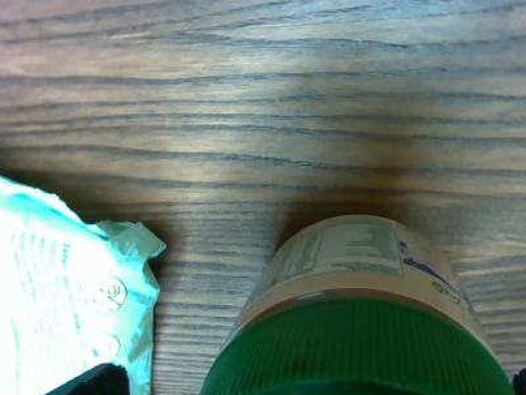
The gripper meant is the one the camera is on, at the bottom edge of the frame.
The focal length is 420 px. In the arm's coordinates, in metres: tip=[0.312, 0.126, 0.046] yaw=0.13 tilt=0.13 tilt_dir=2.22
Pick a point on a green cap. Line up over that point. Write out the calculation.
Green cap: pixel (356, 383)
Where the gripper would land: (332, 285)
Gap right in the picture ≈ 0.007 m
Gap up in the picture ≈ 0.021 m, ignoring height (the point only appears below the landing spot because of the viewpoint)
Picture right, in the arm's axes = (cos(yaw), sin(yaw)) = (cos(0.13), sin(0.13)) = (0.992, 0.130)
Picture up, in the arm's axes = (-sin(yaw), cos(yaw)) = (-0.130, 0.992)
Move = gap right × picture right + gap up × picture up = 0.007 × (0.992, 0.130) + 0.021 × (-0.130, 0.992) = (0.004, 0.022) m
Target = tip + move = (0.312, 0.126) + (0.004, 0.022) = (0.316, 0.148) m
Length of the move = √(0.004² + 0.022²) = 0.022 m
Lined up already (within 0.02 m)? 0.022 ≥ 0.02, so no
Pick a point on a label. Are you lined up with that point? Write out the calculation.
Label: pixel (356, 253)
Where the gripper would land: (332, 285)
Gap right in the picture ≈ 0.007 m
Gap up in the picture ≈ 0.024 m
Picture right, in the arm's axes = (cos(yaw), sin(yaw)) = (cos(0.13), sin(0.13)) = (0.992, 0.130)
Picture up, in the arm's axes = (-sin(yaw), cos(yaw)) = (-0.130, 0.992)
Move = gap right × picture right + gap up × picture up = 0.007 × (0.992, 0.130) + 0.024 × (-0.130, 0.992) = (0.004, 0.025) m
Target = tip + move = (0.312, 0.126) + (0.004, 0.025) = (0.316, 0.151) m
Length of the move = √(0.004² + 0.025²) = 0.025 m
Lined up (within 0.02 m)? 0.025 ≥ 0.02, so no
